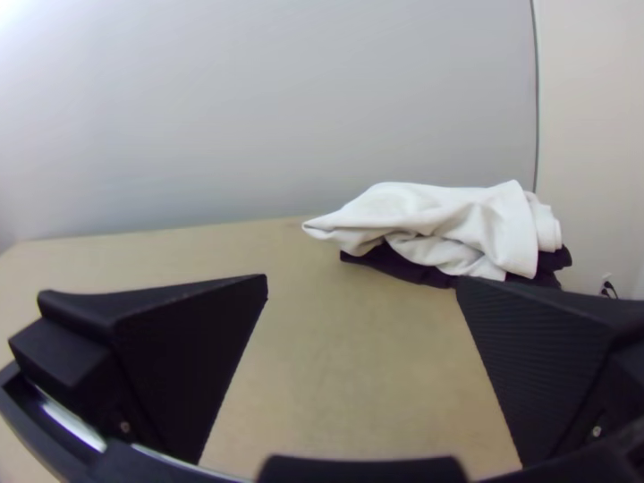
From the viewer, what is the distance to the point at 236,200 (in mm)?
604

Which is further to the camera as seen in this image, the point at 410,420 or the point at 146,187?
the point at 146,187

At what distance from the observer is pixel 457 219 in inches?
11.29

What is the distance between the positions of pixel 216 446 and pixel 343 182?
0.522 meters

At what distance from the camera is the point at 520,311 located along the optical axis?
0.063 metres

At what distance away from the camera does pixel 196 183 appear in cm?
58.5

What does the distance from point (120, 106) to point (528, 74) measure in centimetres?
93.9

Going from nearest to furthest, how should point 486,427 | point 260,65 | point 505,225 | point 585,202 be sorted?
1. point 486,427
2. point 505,225
3. point 260,65
4. point 585,202

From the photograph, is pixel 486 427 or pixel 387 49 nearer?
pixel 486 427

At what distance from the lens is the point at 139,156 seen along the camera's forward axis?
554mm

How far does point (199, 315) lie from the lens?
6.9 cm

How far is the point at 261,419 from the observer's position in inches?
7.80

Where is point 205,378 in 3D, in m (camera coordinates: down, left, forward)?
(0.036, 0.031, 0.070)

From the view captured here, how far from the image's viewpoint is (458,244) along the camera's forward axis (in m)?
0.294

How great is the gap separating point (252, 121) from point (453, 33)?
0.460m

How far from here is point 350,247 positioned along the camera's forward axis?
336 millimetres

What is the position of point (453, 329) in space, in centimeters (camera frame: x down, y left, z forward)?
(8.5, -11.8, 25.8)

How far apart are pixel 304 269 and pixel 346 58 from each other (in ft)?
1.328

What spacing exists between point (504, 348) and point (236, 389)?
0.713 feet

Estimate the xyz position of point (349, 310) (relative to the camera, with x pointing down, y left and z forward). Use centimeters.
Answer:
(7.1, -2.7, 30.9)

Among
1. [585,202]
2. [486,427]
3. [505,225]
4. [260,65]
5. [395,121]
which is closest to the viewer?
[486,427]

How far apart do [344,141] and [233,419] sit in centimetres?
51.4

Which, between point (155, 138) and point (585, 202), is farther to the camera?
point (585, 202)
